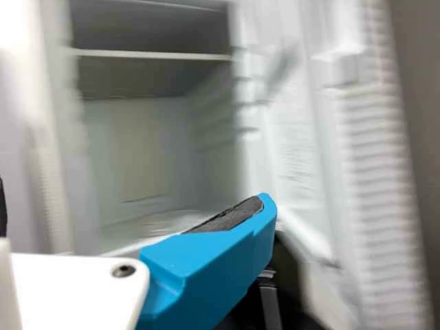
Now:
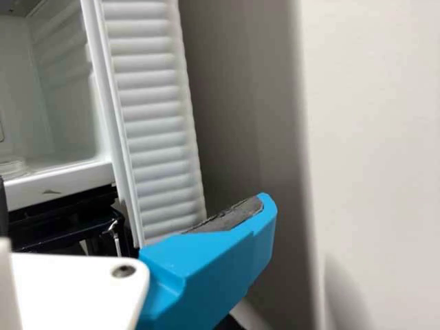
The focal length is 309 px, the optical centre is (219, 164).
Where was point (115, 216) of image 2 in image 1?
hidden
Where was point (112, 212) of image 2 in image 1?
hidden
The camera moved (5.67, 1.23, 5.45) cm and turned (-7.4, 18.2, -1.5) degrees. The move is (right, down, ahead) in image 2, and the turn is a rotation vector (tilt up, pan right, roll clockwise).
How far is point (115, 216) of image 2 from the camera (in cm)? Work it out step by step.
Same point in image 1: hidden, so can't triangulate
Estimated depth ≈ 41.0 cm
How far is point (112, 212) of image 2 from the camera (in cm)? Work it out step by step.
Same point in image 1: hidden, so can't triangulate
Estimated depth ≈ 41.5 cm
